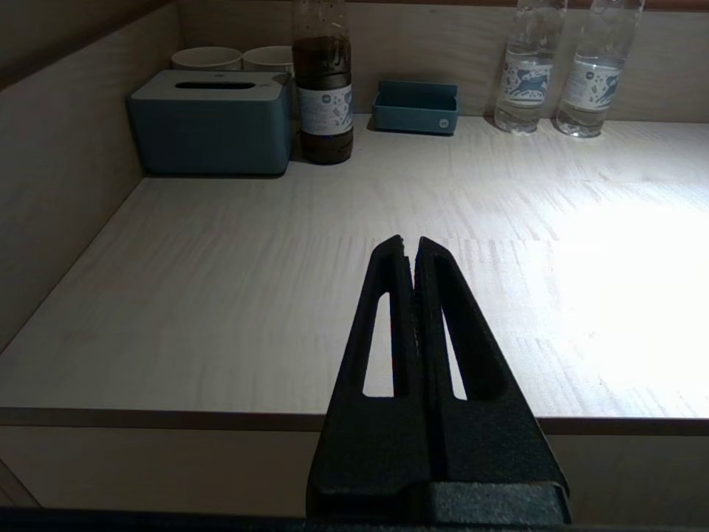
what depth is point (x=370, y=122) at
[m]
0.699 meters, roughly.
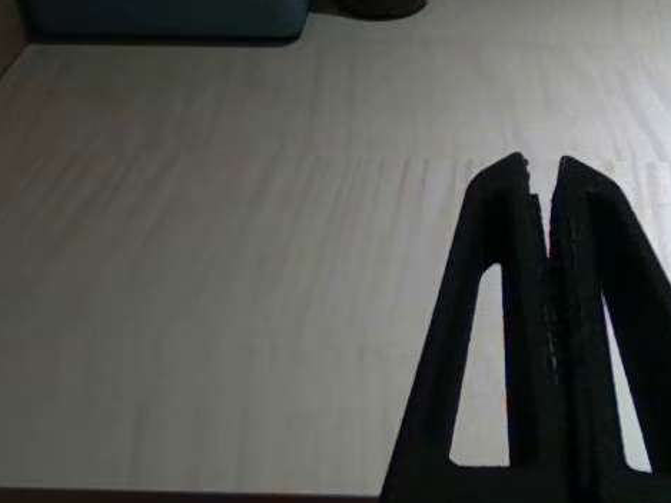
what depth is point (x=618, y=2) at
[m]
0.596 meters, roughly.
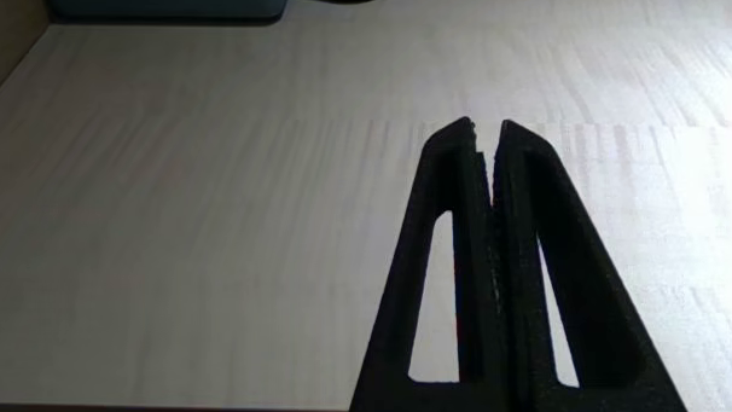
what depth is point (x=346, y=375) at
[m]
0.327 meters, roughly.
